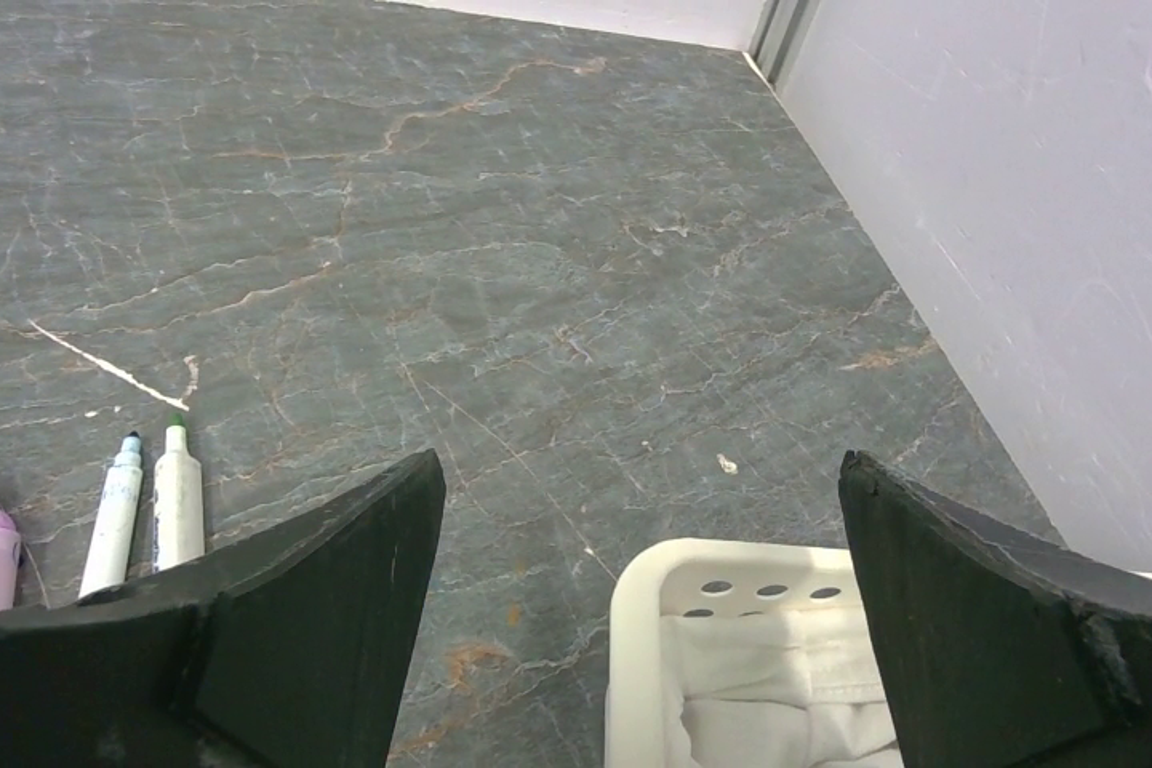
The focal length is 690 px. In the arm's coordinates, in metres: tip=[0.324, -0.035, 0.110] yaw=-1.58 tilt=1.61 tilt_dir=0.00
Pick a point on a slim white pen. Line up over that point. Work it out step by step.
Slim white pen: at (112, 532)
Spot straight below the gripper: (567, 642)
Error right in the picture ≈ -0.138 m
Error up in the picture ≈ 0.015 m
Picture right, in the arm's axes = (cos(yaw), sin(yaw)) = (cos(-1.58), sin(-1.58)) = (-0.009, -1.000)
Picture up, in the arm's axes = (-sin(yaw), cos(yaw)) = (1.000, -0.009)
Move = error right × picture right + error up × picture up = -0.138 × (-0.009, -1.000) + 0.015 × (1.000, -0.009) = (0.016, 0.138) m
New position = tip + move = (0.324, -0.035) + (0.016, 0.138) = (0.340, 0.103) m
Length of the move = √(0.016² + 0.138²) = 0.139 m
Lined up before moving (within 0.02 m)? 0.139 ≥ 0.02, so no
